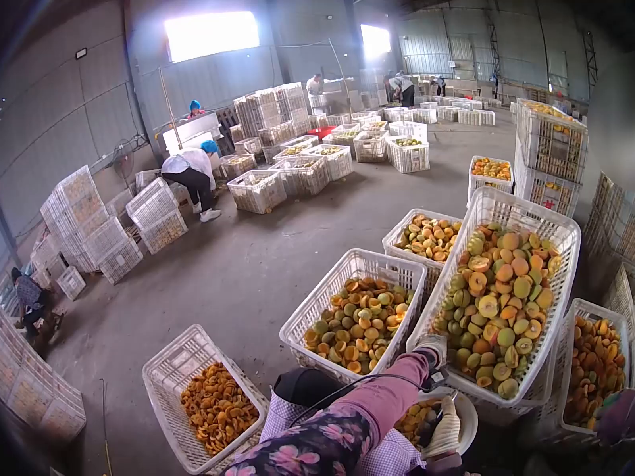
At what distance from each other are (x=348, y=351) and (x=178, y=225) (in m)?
2.185

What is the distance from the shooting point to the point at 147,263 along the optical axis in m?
2.025

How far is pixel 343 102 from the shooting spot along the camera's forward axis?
15.168ft

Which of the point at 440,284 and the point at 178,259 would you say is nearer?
the point at 440,284

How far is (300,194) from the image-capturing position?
2285 mm

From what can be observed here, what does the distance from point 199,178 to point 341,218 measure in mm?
1543

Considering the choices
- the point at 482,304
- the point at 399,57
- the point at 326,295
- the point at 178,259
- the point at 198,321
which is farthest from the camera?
the point at 399,57

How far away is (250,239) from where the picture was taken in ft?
6.130

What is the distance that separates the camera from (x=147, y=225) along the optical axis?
2.007m

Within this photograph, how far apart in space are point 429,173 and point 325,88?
12.340 feet

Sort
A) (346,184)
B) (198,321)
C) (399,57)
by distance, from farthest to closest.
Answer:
(399,57), (346,184), (198,321)

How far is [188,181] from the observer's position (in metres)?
2.356

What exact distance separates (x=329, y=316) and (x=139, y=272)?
6.767 feet

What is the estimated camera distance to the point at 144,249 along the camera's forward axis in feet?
7.575

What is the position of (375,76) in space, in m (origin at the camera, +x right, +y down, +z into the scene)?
(1.655, -4.905, 6.034)

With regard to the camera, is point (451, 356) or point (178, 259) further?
point (178, 259)

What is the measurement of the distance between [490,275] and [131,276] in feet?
8.783

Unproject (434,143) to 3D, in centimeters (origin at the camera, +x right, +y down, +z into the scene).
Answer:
(156.7, -129.3, 285.9)

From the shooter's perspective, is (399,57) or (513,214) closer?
(513,214)

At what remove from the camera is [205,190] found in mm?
2328

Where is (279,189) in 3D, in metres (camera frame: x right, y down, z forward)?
(-0.355, -0.450, 2.237)

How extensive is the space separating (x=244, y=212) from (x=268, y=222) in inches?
16.32

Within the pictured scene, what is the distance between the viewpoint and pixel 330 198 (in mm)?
2174
